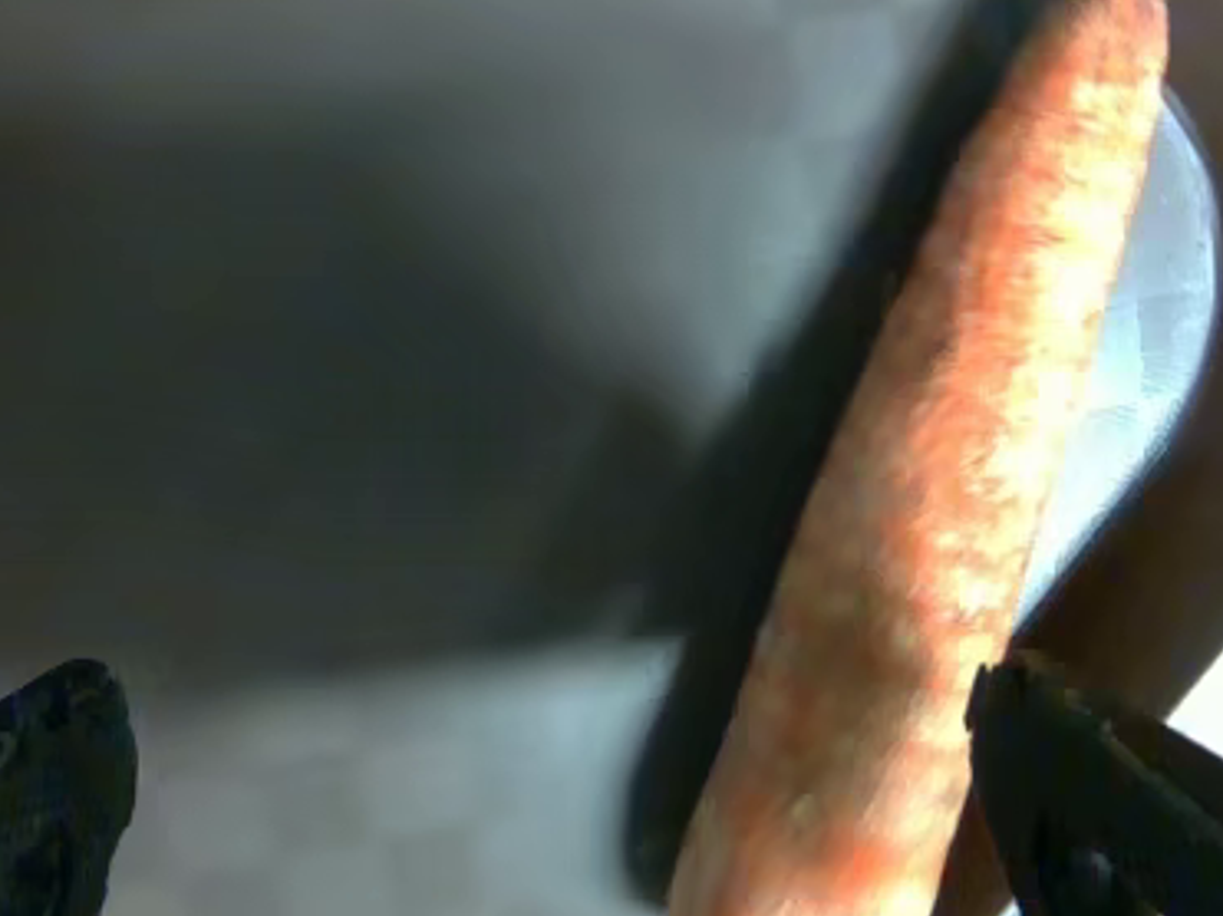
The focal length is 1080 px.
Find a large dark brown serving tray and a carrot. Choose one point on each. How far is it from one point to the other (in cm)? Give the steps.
Large dark brown serving tray: pixel (219, 153), depth ≈ 11.8 cm
Carrot: pixel (825, 812), depth ≈ 10.7 cm
Gap in the image plane ≈ 9.4 cm
Depth gap = 11.8 - 10.7 = 1.1 cm
Distance = sqrt(gap in the image plane^2 + depth gap^2) = sqrt(9.4^2 + 1.1^2) = 9.5 cm
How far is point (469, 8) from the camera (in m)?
0.12
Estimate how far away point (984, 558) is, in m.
0.11
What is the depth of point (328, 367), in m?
0.12
